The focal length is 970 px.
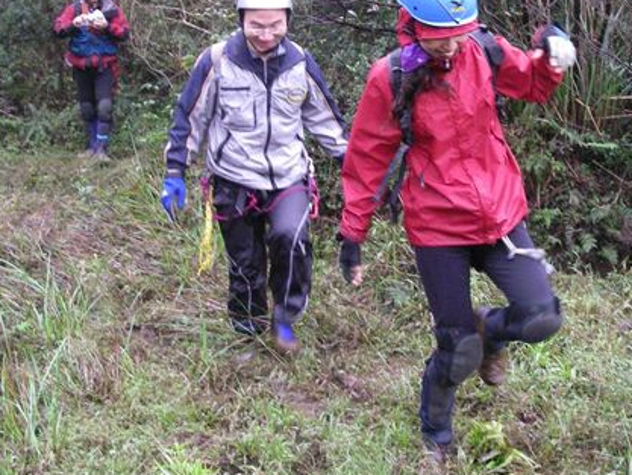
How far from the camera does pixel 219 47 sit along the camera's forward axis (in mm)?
4737

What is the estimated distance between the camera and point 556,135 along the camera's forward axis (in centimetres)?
631

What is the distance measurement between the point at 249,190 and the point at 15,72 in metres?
6.80

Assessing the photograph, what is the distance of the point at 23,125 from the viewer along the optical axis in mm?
9630

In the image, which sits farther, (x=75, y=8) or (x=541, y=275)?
(x=75, y=8)

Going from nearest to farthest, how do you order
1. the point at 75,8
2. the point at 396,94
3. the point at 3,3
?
the point at 396,94 → the point at 75,8 → the point at 3,3

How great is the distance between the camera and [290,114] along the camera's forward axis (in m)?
4.76

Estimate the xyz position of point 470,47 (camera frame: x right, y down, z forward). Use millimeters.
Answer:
(598, -733, 3714)

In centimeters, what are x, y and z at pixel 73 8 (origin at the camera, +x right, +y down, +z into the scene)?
(-223, -211, 893)

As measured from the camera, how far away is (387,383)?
4738 mm

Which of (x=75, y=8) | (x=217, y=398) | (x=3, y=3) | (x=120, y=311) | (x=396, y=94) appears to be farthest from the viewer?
(x=3, y=3)

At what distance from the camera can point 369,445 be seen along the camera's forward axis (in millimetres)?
4169

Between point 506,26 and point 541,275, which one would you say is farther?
point 506,26

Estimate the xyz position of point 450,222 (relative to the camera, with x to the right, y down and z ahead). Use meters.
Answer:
(0.52, -0.06, 3.71)

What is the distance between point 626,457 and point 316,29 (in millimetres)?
4545

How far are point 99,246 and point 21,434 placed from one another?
2174mm

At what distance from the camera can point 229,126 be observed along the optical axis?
15.6 feet

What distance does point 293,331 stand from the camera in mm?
5171

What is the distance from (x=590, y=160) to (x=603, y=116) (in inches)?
12.0

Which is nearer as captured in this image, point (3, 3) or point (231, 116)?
point (231, 116)

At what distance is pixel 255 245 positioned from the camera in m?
5.02

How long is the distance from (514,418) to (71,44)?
6.30 m

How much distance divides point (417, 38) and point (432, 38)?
73 mm
